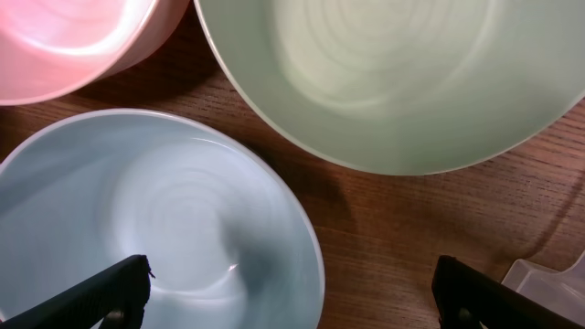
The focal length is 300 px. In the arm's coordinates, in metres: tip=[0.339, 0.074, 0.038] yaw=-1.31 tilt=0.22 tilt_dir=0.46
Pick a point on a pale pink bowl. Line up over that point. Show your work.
Pale pink bowl: pixel (71, 40)
Going straight down, the gripper lands at: (293, 239)
Offset right in the picture ≈ -0.097 m
Offset up in the picture ≈ 0.076 m
Picture right, in the arm's axes = (cos(yaw), sin(yaw)) = (cos(-1.31), sin(-1.31)) = (0.258, -0.966)
Picture up, in the arm's axes = (-sin(yaw), cos(yaw)) = (0.966, 0.258)
Move = offset right · picture right + offset up · picture up = -0.097 · (0.258, -0.966) + 0.076 · (0.966, 0.258) = (0.048, 0.113) m
Goal = tip + move = (0.339, 0.074) + (0.048, 0.113) = (0.387, 0.187) m
Distance to move = √(0.048² + 0.113²) = 0.123 m
Lined up before the move (within 0.02 m)? 0.123 ≥ 0.02, so no
